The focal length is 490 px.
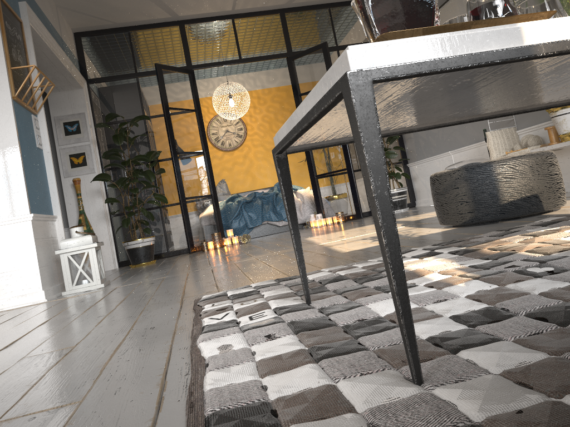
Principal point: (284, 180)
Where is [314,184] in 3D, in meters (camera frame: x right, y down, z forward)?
(0.39, 0.06, 6.52)

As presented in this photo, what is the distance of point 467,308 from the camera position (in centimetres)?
103

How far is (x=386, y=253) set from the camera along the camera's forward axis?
0.69m

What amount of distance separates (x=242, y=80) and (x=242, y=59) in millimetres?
2729

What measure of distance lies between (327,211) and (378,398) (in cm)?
581

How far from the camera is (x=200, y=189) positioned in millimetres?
6094

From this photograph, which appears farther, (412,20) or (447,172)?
(447,172)

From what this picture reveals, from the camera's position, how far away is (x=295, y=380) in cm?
79

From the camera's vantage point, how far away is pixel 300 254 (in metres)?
1.37

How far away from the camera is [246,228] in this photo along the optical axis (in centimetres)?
675

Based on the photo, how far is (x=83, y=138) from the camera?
595 centimetres

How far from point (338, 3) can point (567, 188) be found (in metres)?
4.11

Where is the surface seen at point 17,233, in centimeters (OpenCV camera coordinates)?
(-179, 36, 329)

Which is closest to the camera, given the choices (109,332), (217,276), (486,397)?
(486,397)

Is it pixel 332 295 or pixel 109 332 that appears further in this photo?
pixel 109 332

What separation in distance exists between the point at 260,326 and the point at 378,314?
0.28 m

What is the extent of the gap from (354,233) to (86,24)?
4333 millimetres

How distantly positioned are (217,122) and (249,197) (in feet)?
8.17

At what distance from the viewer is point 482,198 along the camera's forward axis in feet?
8.81

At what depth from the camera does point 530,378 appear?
637 millimetres

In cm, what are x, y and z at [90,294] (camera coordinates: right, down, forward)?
(-125, 74, 317)

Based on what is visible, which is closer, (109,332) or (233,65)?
(109,332)

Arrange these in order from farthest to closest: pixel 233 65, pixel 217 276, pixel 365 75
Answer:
1. pixel 233 65
2. pixel 217 276
3. pixel 365 75
